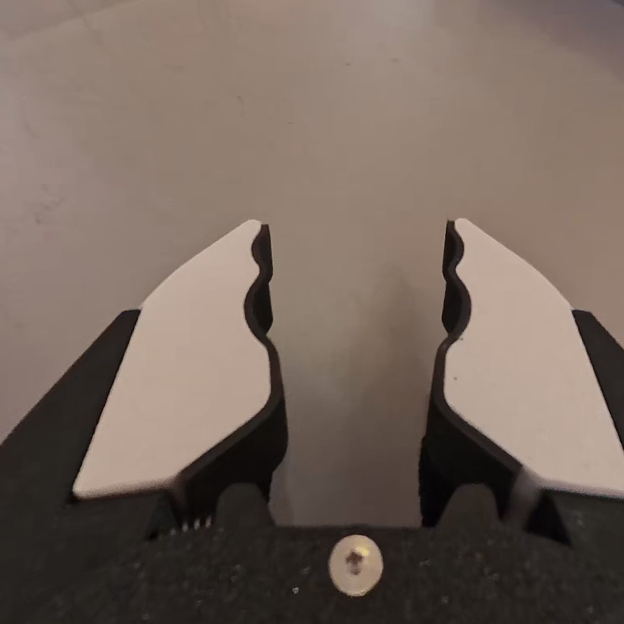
Input: How far is the grey table at (x=176, y=99) from where the picture was taken? [cm]
Output: 26.4 cm
Input: How far is the spot at (x=541, y=569) from where the picture was taken? [cm]
Output: 5.0 cm
Input: How far is the spot at (x=179, y=302) from where the picture was taken? [cm]
Output: 9.7 cm
Input: How far is the spot at (x=393, y=223) from where the picture was taken? [cm]
Output: 22.0 cm
Input: How far is the spot at (x=410, y=486) from where the picture was taken? [cm]
Output: 17.0 cm
Input: How far is the spot at (x=478, y=107) from where the picture was taken? [cm]
Output: 25.5 cm
Input: So how far away from us is the spot at (x=412, y=155) in this picture? [cm]
Output: 23.9 cm
